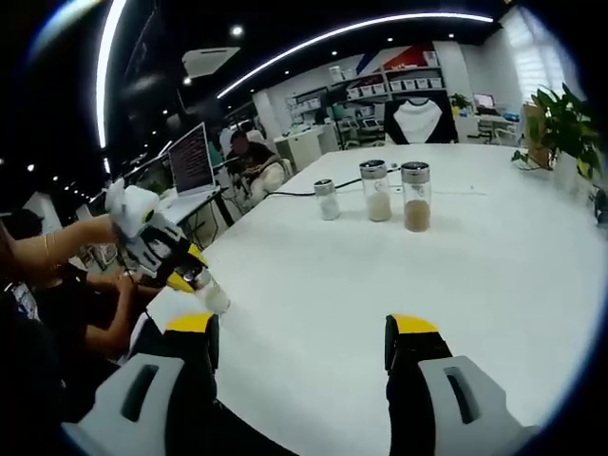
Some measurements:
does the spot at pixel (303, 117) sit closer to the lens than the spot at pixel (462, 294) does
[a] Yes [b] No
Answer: b
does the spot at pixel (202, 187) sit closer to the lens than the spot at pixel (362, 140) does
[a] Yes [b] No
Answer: a
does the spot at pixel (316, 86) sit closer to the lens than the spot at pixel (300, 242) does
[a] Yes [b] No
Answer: b
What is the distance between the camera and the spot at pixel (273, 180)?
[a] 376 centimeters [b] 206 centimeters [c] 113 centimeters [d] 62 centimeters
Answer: b
